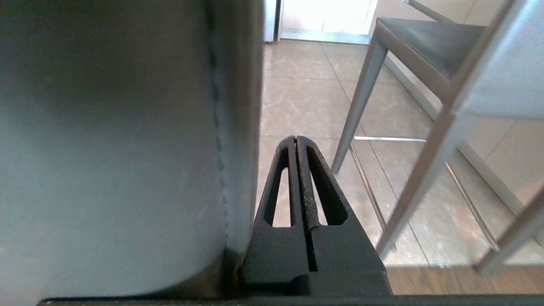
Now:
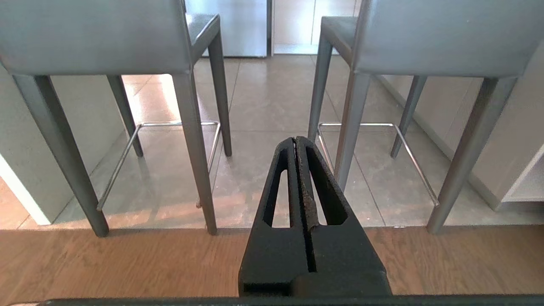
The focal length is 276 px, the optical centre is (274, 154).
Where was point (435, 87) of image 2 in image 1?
hidden
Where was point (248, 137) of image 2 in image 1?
[264, 144]
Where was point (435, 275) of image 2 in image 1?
out of view
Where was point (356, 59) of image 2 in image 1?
[463, 96]
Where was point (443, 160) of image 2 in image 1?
[478, 180]
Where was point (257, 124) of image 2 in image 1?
[272, 127]
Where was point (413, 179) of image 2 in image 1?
[449, 203]
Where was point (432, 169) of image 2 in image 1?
[468, 191]
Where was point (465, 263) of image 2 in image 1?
out of view
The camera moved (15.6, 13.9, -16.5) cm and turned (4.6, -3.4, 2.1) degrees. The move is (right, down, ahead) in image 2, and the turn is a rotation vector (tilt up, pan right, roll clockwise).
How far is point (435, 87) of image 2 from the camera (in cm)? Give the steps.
Same point in image 1: hidden, so can't triangulate
Depth by eye ≈ 126.8 cm
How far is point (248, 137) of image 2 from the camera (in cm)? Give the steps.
Same point in image 1: (264, 144)
Lens distortion: small
Without the rotation = (264, 144) rotated by (-4.6, 3.4, -2.1) degrees = (280, 166)
Disparity in x = 280 − 248 = 32 px
Pixels from centre = 280 − 274 = 6 px
Depth = (focal length × move right − pixels from centre × move ahead) / disparity = (276 × 15.6 − 6 × (-16.5)) / 32 = (4305.6 − (-99)) / 32 = 4404.6 / 32 = 137.6 cm
